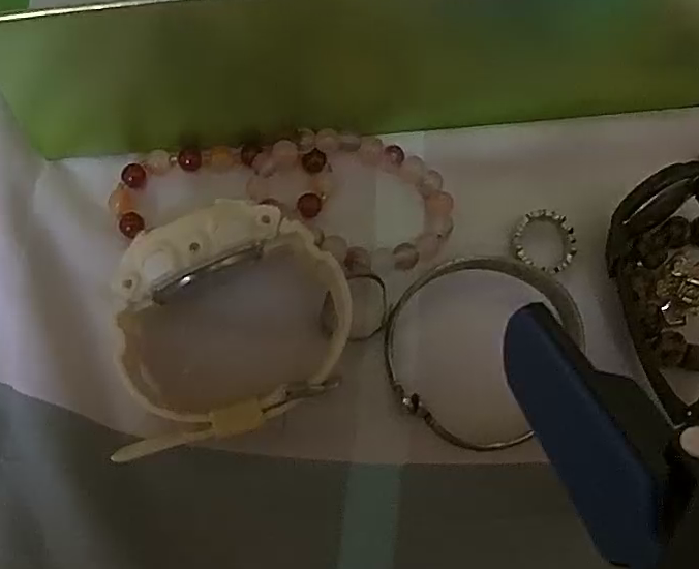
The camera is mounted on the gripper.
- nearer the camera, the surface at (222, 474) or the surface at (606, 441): surface at (606, 441)
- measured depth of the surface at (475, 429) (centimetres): 17.9
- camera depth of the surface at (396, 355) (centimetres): 18.3
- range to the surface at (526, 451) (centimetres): 17.8
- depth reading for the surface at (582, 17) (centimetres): 16.0
